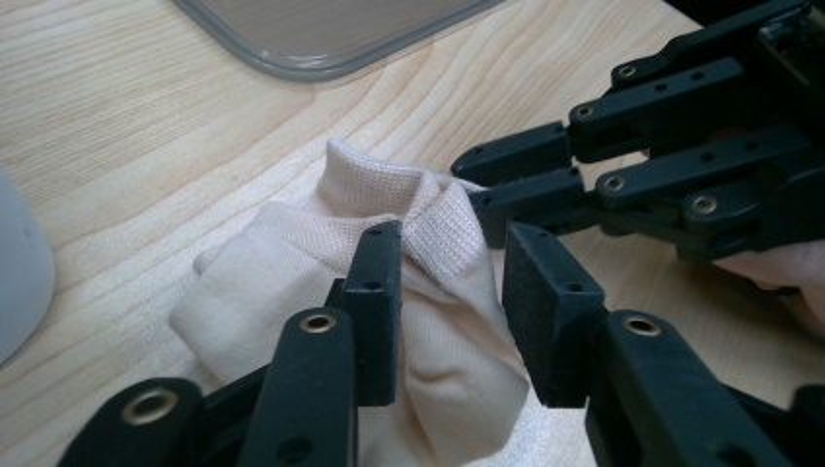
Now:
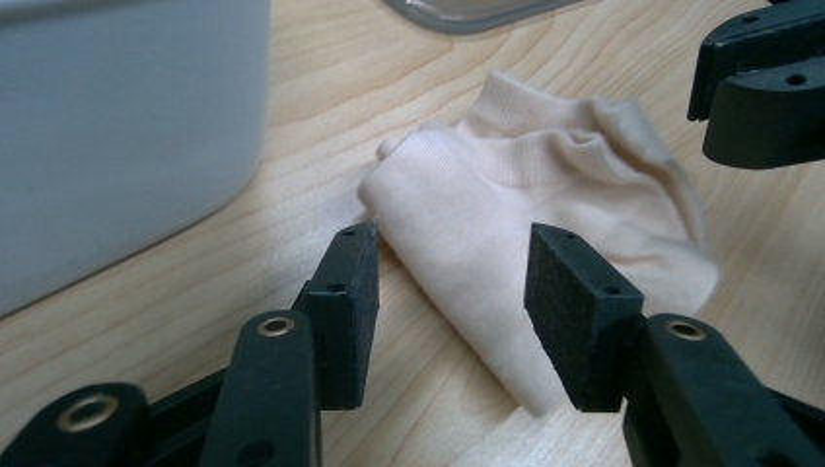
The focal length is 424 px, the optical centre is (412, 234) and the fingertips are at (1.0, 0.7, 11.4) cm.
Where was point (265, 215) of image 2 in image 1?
[81, 350]
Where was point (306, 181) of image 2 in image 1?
[129, 301]
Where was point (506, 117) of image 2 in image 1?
[351, 194]
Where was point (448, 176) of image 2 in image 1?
[272, 293]
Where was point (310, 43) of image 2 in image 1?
[137, 121]
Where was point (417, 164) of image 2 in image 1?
[238, 282]
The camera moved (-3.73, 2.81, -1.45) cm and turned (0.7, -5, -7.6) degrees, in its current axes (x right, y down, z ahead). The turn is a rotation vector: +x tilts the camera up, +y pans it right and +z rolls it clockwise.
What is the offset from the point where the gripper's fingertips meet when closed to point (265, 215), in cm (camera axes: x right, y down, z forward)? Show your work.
Match in image 1: (81, 350)
Lens distortion: small
With the camera's turn undone = (81, 350) rotated by (-0.7, 5, 7.6) degrees = (124, 308)
Shift in x = 124 - 265 = -141 px
Pixels from centre = 124 - 412 = -288 px
Depth = (focal length × move right - pixels from centre × move ahead) / shift = (424 × (-3.73) - (-288) × (-1.45)) / (-141) = (-1581.52 - 417.6) / (-141) = -1999.12 / (-141) = 14.2 cm
Right of the camera = (x - centre x) × depth / focal length = (265 - 412) × 14.2 / 424 = -4.9 cm
Down from the camera = (y - centre y) × depth / focal length = (215 - 234) × 14.2 / 424 = -0.6 cm
From the fingertips = (right, down, depth) - fingertips = (-4.9, -0.6, 14.2) - (1.0, 0.7, 11.4) = (-5.9, -1.3, 2.8) cm
Is that point where the fingertips would close? no
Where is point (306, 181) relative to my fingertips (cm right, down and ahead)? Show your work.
Match in image 1: (129, 301)
Lens distortion: small
With the camera's turn undone = (129, 301) rotated by (-0.7, 5, 7.6) degrees = (173, 269)
Shift in x = 173 - 306 = -133 px
Pixels from centre = 173 - 412 = -239 px
Depth = (focal length × move right - pixels from centre × move ahead) / shift = (424 × (-3.73) - (-239) × (-1.45)) / (-133) = (-1581.52 - 346.55) / (-133) = -1928.07 / (-133) = 14.5 cm
Right of the camera = (x - centre x) × depth / focal length = (306 - 412) × 14.5 / 424 = -3.6 cm
Down from the camera = (y - centre y) × depth / focal length = (181 - 234) × 14.5 / 424 = -1.8 cm
From the fingertips = (right, down, depth) - fingertips = (-3.6, -1.8, 14.5) - (1.0, 0.7, 11.4) = (-4.6, -2.5, 3.1) cm
Is that point where the fingertips would close? no
